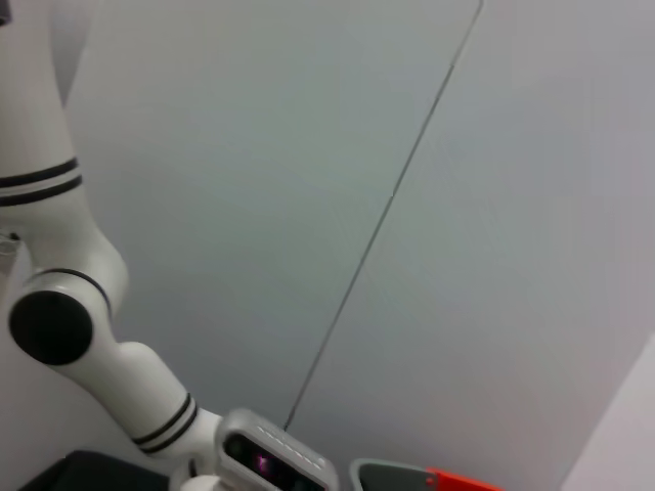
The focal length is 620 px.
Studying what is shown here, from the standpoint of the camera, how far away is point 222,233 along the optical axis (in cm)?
77.5

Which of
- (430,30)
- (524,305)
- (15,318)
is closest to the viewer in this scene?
(15,318)

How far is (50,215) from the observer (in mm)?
449

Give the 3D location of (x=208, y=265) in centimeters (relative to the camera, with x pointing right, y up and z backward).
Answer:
(-16.0, -2.2, -78.5)

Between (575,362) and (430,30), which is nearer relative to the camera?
(430,30)

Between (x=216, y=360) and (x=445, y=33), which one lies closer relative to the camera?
(x=445, y=33)

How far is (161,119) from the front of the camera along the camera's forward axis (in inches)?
28.95

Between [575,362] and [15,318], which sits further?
[575,362]

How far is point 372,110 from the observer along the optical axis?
0.743 m

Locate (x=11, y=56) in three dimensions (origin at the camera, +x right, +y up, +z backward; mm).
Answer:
(-211, 125, -409)

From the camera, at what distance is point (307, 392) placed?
0.836 m

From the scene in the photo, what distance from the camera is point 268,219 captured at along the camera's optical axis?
2.533ft

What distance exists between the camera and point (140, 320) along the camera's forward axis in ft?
2.621

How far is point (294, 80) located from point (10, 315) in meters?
0.415

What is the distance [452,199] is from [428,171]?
1.91 inches

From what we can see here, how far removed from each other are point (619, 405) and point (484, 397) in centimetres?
18.3

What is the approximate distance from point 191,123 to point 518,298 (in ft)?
1.536

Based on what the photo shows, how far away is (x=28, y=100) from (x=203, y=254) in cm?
37.6

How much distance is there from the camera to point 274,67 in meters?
0.726

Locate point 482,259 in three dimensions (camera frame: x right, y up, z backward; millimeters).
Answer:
(190, -15, -798)

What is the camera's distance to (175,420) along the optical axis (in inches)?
20.21

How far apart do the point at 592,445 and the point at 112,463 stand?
654mm

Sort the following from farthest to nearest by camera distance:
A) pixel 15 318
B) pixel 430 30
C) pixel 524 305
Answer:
pixel 524 305 → pixel 430 30 → pixel 15 318
